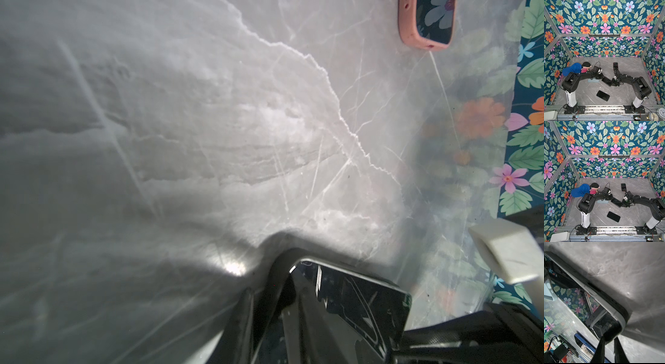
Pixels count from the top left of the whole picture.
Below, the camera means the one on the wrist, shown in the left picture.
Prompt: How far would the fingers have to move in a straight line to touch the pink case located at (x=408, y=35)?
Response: roughly 18.2cm

